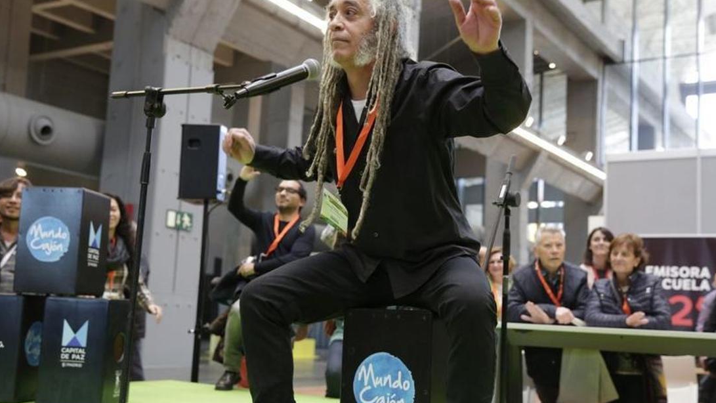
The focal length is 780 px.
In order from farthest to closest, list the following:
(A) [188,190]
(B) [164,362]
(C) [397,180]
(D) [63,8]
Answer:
(D) [63,8] > (B) [164,362] > (A) [188,190] > (C) [397,180]

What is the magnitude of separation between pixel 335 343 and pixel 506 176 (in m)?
2.04

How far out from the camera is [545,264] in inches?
180

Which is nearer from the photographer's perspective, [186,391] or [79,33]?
[186,391]

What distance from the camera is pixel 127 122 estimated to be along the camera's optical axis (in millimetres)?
8155

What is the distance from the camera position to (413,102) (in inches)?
87.3

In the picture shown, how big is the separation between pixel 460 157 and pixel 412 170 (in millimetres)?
18736

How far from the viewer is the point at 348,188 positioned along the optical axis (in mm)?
2304

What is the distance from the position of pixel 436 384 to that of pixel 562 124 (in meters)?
16.0

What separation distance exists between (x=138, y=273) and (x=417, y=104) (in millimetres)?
1117

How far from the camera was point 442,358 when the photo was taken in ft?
7.55

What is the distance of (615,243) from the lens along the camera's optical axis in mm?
4340

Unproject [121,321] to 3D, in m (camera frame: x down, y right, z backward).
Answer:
(0.56, -1.11, -3.66)

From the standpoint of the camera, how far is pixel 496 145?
14.4 m

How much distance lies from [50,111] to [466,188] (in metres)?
14.9

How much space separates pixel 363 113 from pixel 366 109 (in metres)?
0.02

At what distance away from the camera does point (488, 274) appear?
193 inches

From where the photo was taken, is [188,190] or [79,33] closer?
[188,190]

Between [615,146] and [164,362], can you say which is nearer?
[164,362]

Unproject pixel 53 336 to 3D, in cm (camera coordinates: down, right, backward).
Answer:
(61, -137, -350)

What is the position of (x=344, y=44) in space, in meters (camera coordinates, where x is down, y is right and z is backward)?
(-0.46, -0.04, -2.28)

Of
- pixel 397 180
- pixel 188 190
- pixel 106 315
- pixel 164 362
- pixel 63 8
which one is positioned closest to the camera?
pixel 397 180

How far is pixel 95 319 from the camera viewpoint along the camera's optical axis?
349 cm
